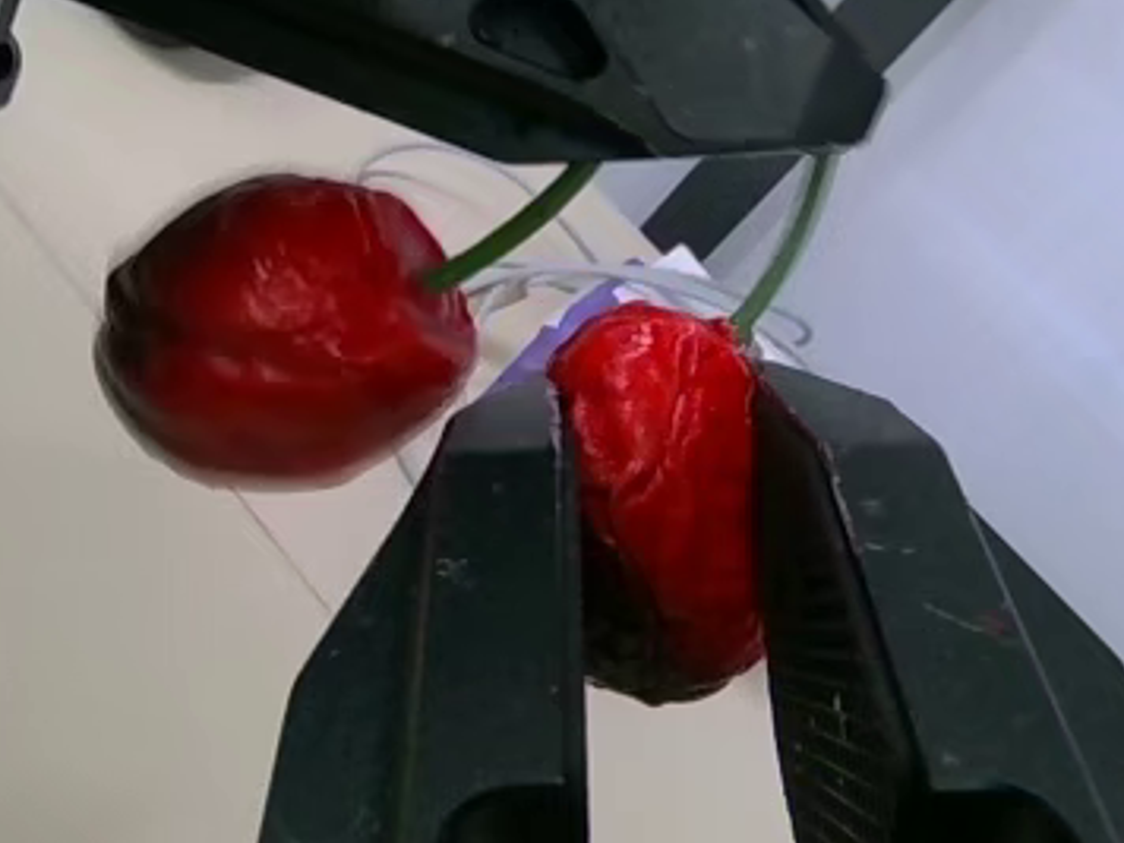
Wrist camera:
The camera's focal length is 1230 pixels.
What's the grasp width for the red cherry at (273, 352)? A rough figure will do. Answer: About 3 centimetres
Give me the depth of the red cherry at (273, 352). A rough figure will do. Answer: About 9 centimetres
